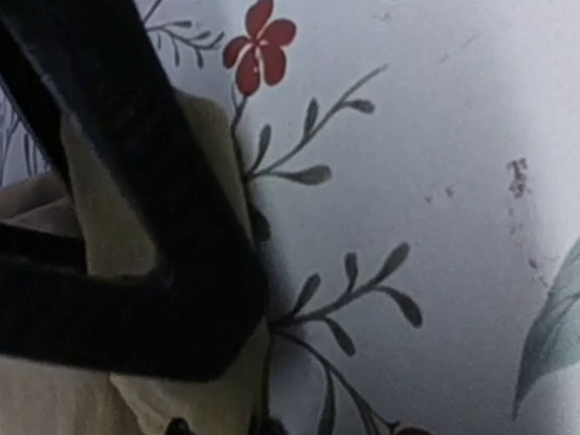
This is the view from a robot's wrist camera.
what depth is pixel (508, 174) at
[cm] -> roughly 7.9 centimeters
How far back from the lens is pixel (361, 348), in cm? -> roughly 9.2 centimeters
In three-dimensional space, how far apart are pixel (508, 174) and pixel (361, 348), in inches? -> roughly 1.4 inches
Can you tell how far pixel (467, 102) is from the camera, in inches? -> roughly 3.3 inches
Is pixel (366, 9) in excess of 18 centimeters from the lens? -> nope
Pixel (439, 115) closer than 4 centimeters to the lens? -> nope
